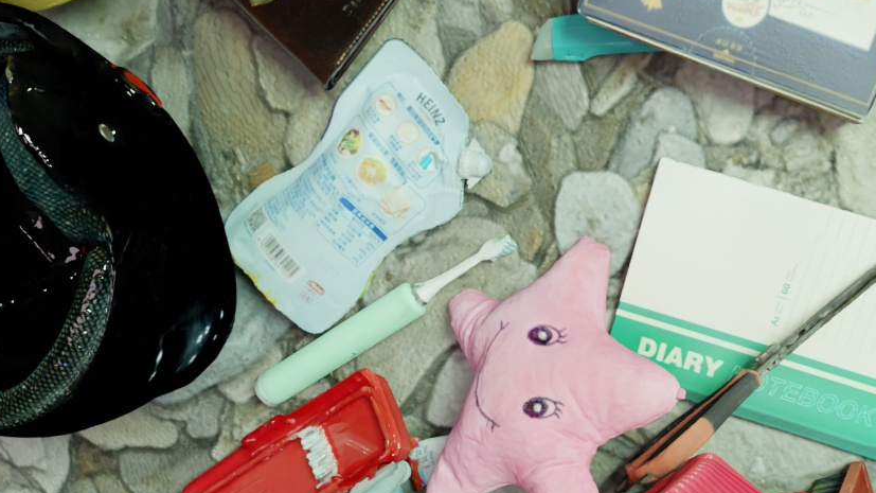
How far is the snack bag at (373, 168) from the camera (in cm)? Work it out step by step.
Edge pixels: (451, 94), (265, 298)
Actual span: about 18.7 cm
Span in the image = sqrt((451 - 265)^2 + (298 - 94)^2) = 276 px
Focal length: about 970 px
Distance = focal length * actual span / span in the image = 970 * 18.7 / 276 = 65.7 cm
